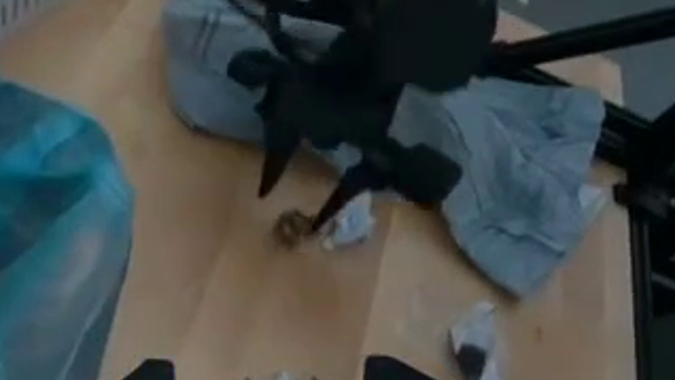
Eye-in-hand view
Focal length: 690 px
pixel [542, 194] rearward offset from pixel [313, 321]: 11.5 cm
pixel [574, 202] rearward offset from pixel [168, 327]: 18.3 cm
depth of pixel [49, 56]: 58.3 cm
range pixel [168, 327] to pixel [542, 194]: 35.3 cm
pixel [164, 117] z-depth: 59.3 cm
